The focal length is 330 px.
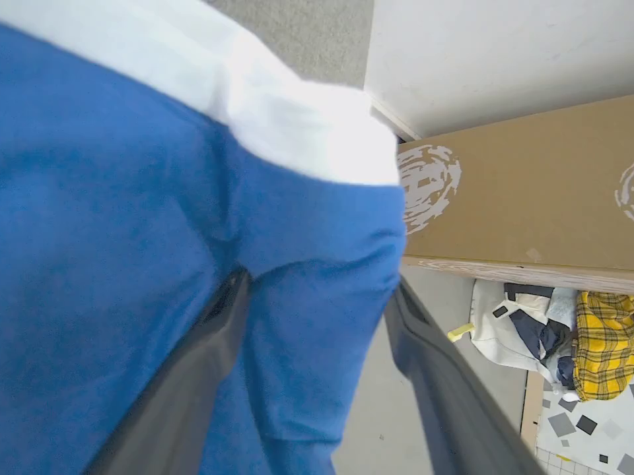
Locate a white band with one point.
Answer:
(309, 132)

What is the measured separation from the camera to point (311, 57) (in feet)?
0.549

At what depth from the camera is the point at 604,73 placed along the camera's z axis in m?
0.435

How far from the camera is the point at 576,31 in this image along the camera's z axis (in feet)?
1.283

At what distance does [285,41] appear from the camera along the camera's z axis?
0.513ft
